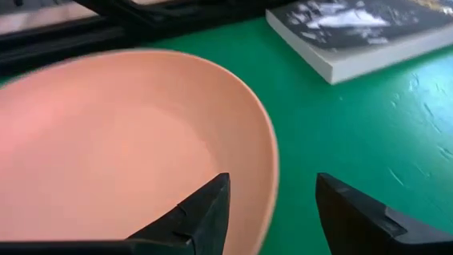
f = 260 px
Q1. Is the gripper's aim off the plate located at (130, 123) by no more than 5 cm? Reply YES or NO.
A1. NO

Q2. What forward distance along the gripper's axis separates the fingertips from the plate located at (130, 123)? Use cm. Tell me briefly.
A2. 11.9 cm.

